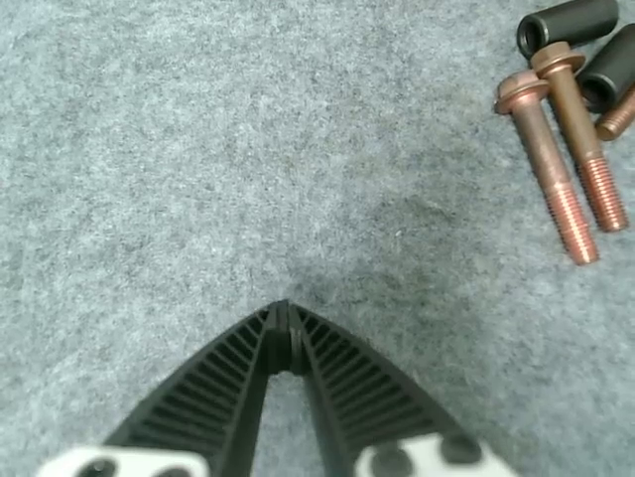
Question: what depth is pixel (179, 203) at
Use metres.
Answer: Its depth is about 0.173 metres.

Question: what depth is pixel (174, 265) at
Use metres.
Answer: Its depth is about 0.165 metres.

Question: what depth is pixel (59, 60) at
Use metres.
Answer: Its depth is about 0.192 metres.

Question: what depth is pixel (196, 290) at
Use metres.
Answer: Its depth is about 0.162 metres.

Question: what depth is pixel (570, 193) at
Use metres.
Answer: Its depth is about 0.162 metres.

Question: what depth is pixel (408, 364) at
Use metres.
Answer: Its depth is about 0.155 metres.

